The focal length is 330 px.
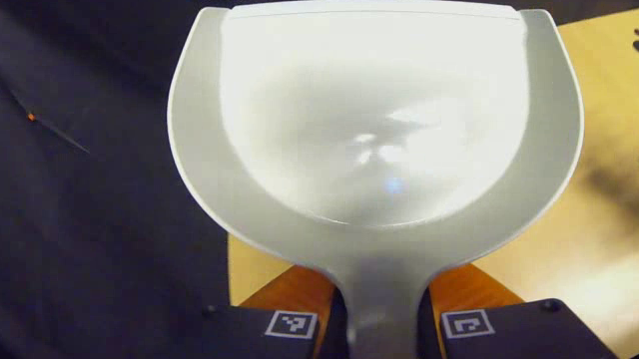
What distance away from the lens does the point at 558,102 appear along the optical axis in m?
0.11

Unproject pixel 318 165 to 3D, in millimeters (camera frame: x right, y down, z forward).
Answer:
(-1, -8, 149)

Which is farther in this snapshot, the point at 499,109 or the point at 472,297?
the point at 499,109

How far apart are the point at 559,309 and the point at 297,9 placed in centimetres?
17.3

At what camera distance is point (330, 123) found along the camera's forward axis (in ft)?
0.48

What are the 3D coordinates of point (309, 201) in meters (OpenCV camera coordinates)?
(-0.005, 0.012, 0.148)

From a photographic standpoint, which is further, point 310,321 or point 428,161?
point 428,161

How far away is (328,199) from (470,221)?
2.52 inches

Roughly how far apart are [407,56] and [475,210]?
8.6 cm

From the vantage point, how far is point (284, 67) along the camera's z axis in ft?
0.48

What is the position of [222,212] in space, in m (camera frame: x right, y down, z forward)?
(-0.039, 0.016, 0.124)

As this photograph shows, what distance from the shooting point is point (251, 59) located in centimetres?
14.7

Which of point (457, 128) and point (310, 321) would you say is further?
point (457, 128)

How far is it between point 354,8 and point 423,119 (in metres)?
0.07

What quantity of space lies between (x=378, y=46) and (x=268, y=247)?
0.11 meters

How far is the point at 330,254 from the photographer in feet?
0.40

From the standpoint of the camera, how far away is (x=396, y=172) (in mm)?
142

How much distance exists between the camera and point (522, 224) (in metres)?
0.10

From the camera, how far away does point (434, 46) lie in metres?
0.13

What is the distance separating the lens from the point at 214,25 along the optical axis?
0.14m
